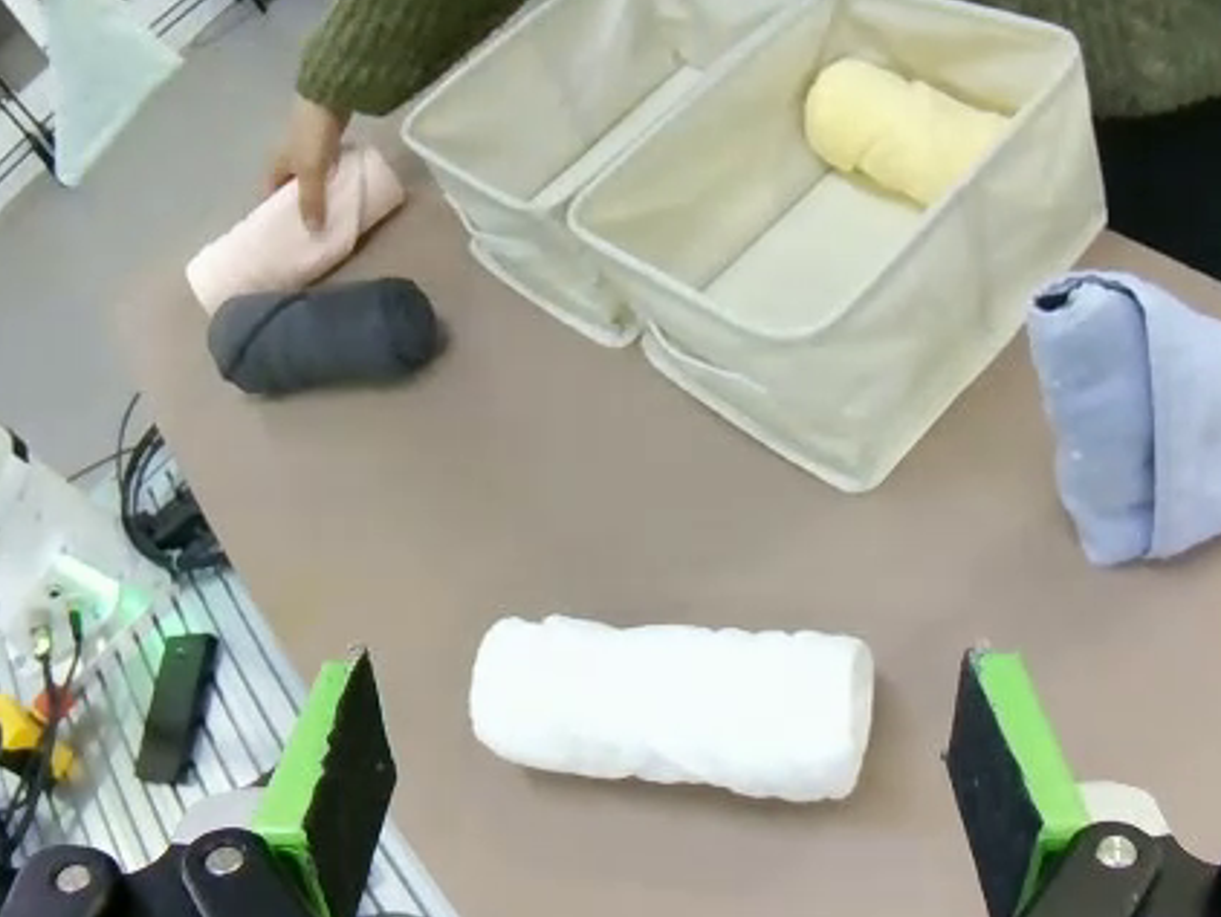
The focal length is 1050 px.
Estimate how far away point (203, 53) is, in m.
3.84
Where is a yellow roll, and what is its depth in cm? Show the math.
Position in the image: (886, 125)
Opposite edges: (876, 184), (918, 82)
Size in the image = √((918 − 876)² + (184 − 82)²) = 110 px
Physical size ≈ 7.8 cm
Depth = focal length × physical size ÷ size in the image = 1050 × 7.8 ÷ 110 = 74.5 cm
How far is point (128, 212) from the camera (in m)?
3.20
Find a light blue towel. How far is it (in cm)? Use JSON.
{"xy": [1196, 420], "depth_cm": 44.7}
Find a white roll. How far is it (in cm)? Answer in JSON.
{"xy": [756, 715], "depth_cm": 47.4}
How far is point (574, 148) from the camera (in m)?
0.90
